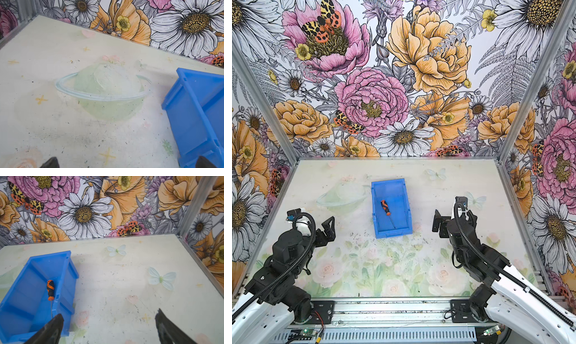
Operator: fingertips—the bin at 188,121 distance (centimetres)? Tell me briefly.
Robot: I'd put it at 24.3 cm.
